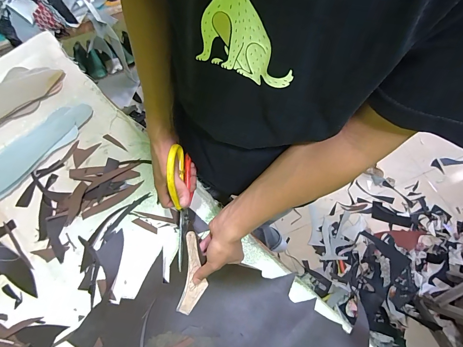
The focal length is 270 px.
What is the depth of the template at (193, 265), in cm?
49.6
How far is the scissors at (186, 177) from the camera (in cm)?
47.5
